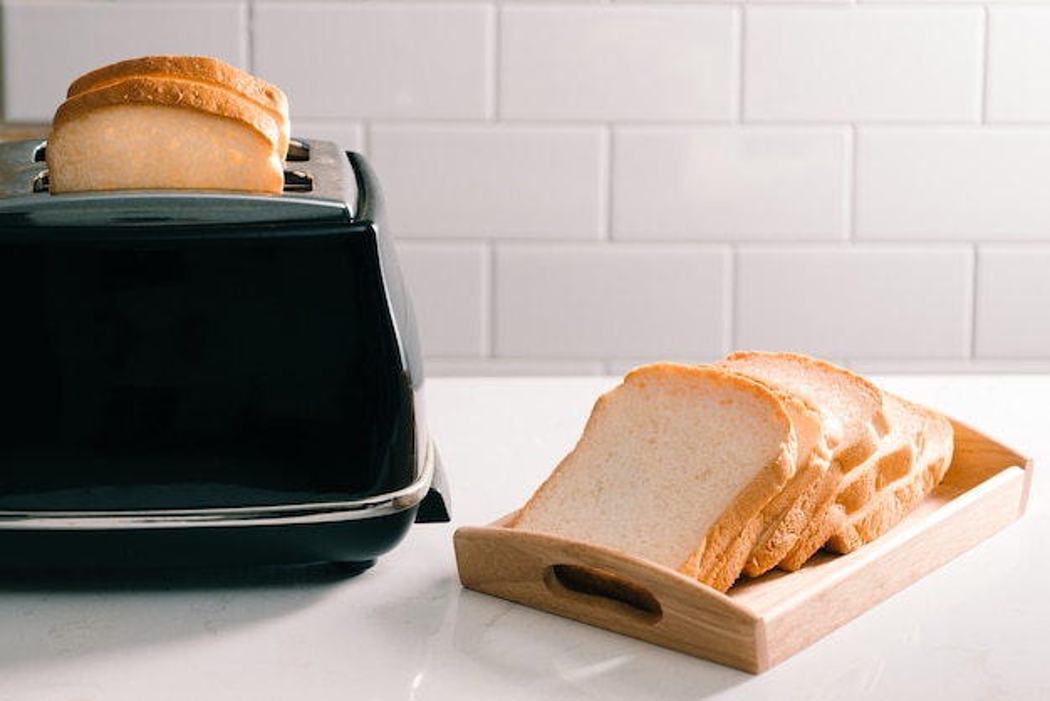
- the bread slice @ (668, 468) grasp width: 11 centimeters
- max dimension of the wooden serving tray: 25 centimeters
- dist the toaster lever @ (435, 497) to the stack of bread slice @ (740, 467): 15 centimeters
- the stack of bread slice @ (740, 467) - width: 10 centimeters
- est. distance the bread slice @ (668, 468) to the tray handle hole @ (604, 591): 8 centimeters
